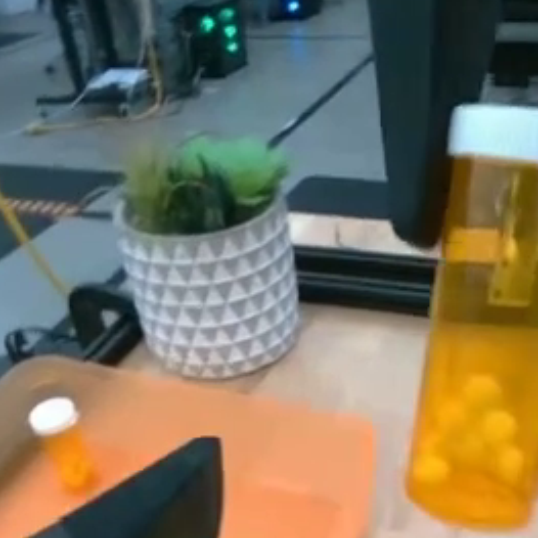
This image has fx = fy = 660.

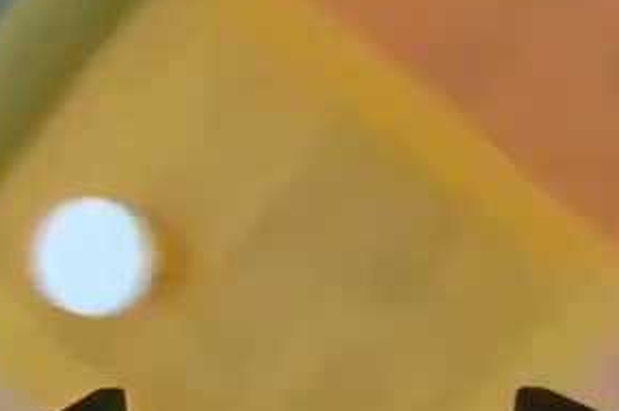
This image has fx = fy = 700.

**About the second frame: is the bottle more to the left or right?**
left

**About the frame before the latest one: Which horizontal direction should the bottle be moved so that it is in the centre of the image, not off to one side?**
left

